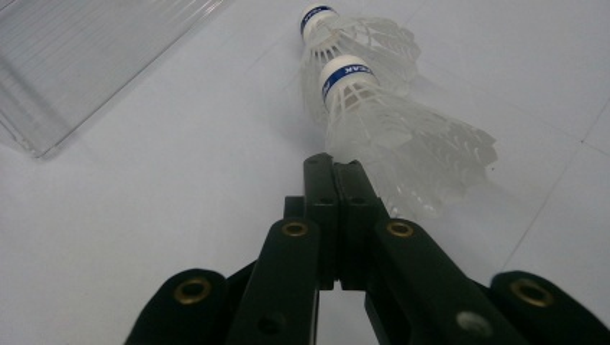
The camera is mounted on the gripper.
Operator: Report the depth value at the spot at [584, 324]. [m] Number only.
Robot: 0.050
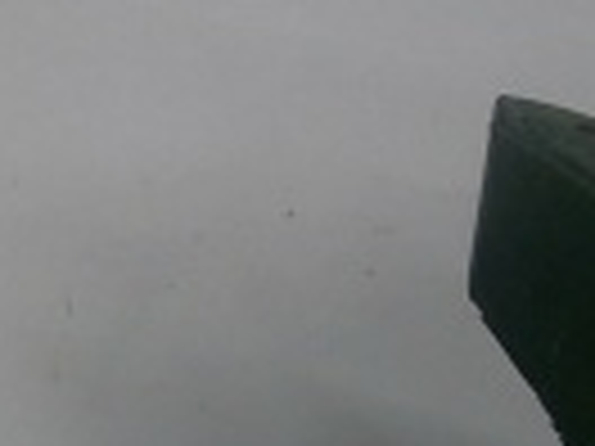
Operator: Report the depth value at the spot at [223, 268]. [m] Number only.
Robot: 0.143
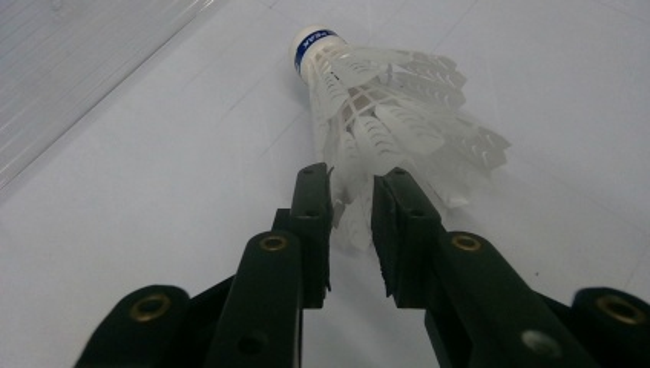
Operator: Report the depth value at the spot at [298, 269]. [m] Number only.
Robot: 0.065
